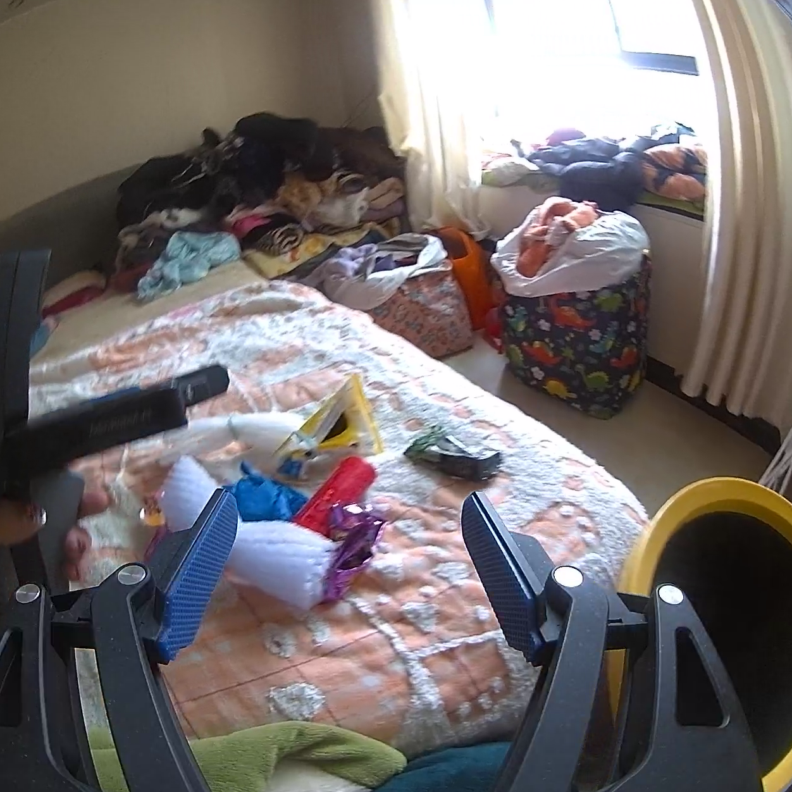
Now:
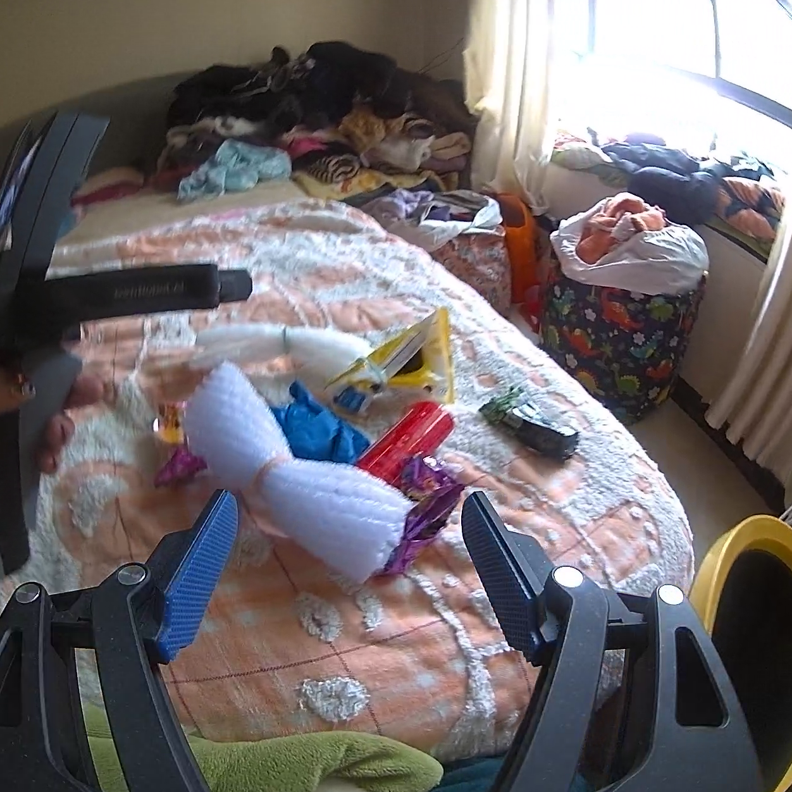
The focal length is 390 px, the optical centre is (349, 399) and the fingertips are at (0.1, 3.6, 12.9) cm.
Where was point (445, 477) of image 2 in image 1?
[369, 516]
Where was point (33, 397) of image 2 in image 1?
[46, 521]
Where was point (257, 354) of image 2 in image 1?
[213, 444]
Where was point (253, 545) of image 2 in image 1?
[224, 593]
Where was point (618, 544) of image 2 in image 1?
[547, 544]
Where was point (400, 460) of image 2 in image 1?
[327, 510]
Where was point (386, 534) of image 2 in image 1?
[315, 569]
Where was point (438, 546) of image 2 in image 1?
[369, 573]
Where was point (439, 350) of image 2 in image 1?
[359, 410]
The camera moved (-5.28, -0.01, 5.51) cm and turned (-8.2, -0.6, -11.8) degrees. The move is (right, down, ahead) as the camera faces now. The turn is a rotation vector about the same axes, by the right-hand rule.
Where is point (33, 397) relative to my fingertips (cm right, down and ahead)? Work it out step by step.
Same point in image 1: (46, 521)
Lens distortion: too large to triangulate
Estimated depth ≈ 13.0 cm
Right of the camera ≈ -14.0 cm
Down from the camera ≈ -0.1 cm
From the fingertips = (right, down, depth) - fingertips = (-14.0, -0.1, 13.0) - (0.1, 3.6, 12.9) = (-14.1, -3.7, 0.1) cm
If I closed now, would that point be between the fingertips? no
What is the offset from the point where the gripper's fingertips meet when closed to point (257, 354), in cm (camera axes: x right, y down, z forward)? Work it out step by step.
Same point in image 1: (213, 444)
Lens distortion: too large to triangulate
Estimated depth ≈ 28.4 cm
Right of the camera ≈ -6.9 cm
Down from the camera ≈ -3.4 cm
From the fingertips = (right, down, depth) - fingertips = (-6.9, -3.4, 28.4) - (0.1, 3.6, 12.9) = (-7.0, -7.0, 15.5) cm
If I closed now, would that point be between the fingertips? no
